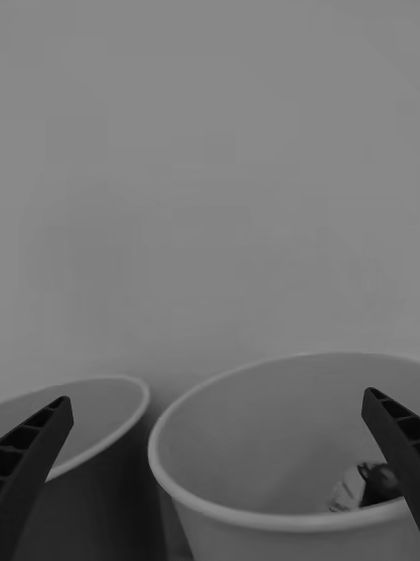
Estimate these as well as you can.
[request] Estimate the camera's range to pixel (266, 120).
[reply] about 31.9 cm
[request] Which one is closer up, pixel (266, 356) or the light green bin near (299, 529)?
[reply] the light green bin near (299, 529)
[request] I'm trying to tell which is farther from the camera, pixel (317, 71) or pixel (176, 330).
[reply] pixel (176, 330)
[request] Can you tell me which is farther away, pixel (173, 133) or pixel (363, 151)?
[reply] pixel (173, 133)
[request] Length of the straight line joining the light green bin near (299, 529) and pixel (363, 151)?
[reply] about 25.7 cm
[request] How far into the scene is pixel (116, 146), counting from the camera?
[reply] about 36.3 cm
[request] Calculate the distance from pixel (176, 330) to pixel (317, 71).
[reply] about 24.9 cm
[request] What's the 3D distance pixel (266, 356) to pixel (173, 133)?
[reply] about 21.5 cm
